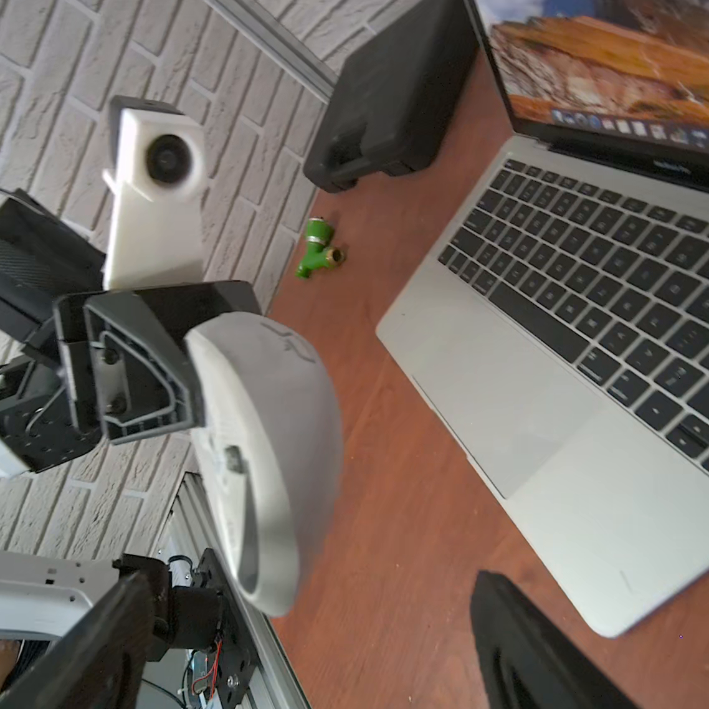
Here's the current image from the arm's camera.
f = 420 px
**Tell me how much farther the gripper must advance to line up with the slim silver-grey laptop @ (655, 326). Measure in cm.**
15.9 centimetres

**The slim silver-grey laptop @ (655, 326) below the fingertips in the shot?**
No

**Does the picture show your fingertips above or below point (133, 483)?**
Below

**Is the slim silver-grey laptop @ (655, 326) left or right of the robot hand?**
Right

